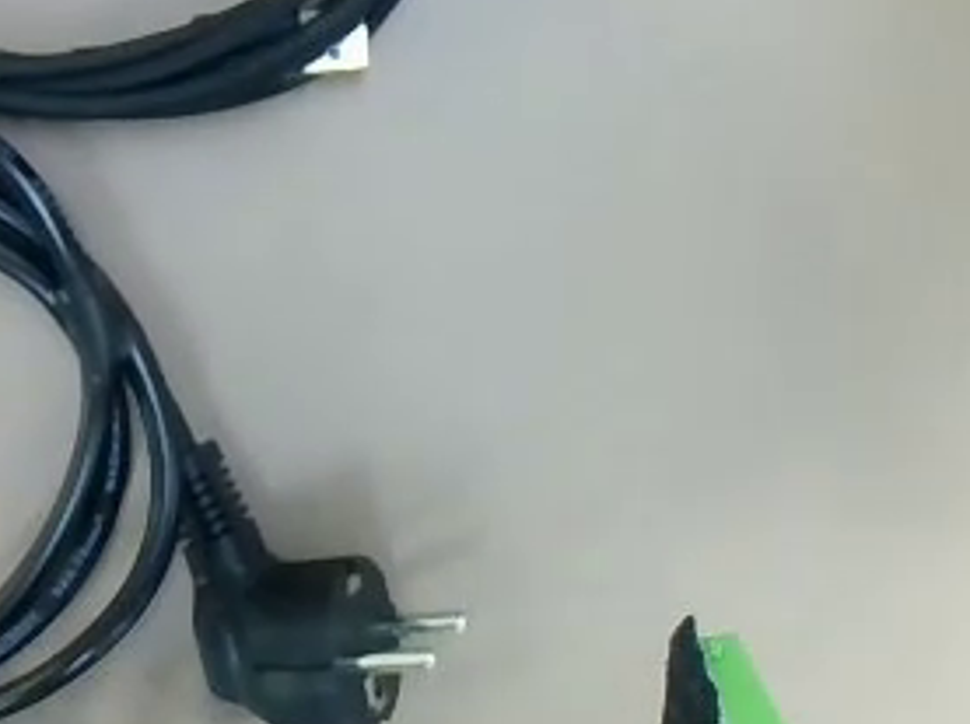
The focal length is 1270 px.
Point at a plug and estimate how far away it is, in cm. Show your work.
Position in the image: (306, 638)
Edges: (185, 550), (396, 694)
Size in pixels = √((396 - 185)² + (694 - 550)²) = 255 px
Actual size ≈ 5.3 cm
Depth = focal length × actual size / size in pixels = 1270 × 5.3 / 255 = 26.4 cm
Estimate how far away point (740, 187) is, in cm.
24.8
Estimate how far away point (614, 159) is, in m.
0.248
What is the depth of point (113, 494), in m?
0.259
